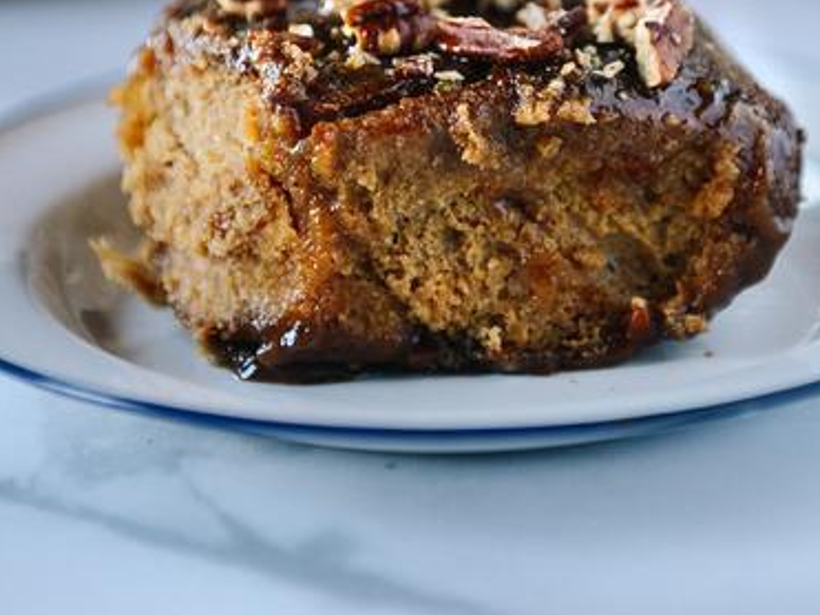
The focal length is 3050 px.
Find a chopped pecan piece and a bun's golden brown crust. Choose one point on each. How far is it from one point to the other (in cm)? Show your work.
Chopped pecan piece: pixel (498, 40), depth ~ 46.8 cm
Bun's golden brown crust: pixel (445, 160), depth ~ 45.6 cm
Gap in the image plane ~ 1.9 cm
Depth gap = 46.8 - 45.6 = 1.2 cm
Total distance = sqrt(gap in the image plane**2 + depth gap**2) = sqrt(1.9**2 + 1.2**2) = 2.2 cm
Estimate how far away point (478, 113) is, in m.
0.46
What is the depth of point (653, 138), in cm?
46.2
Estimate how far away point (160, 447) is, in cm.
45.1
